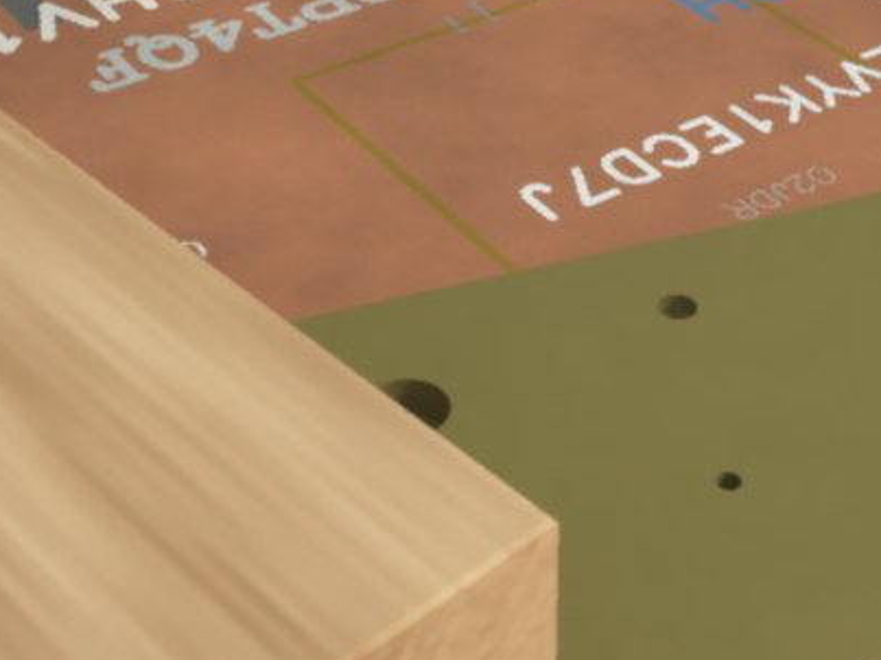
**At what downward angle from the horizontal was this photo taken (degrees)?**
39°

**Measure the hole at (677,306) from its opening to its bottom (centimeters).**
0.4 centimeters

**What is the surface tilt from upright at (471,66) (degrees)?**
90°

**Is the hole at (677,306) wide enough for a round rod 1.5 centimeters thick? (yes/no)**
No

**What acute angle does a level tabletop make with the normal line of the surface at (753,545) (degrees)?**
90°

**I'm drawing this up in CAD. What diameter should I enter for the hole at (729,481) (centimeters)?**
0.5 centimeters

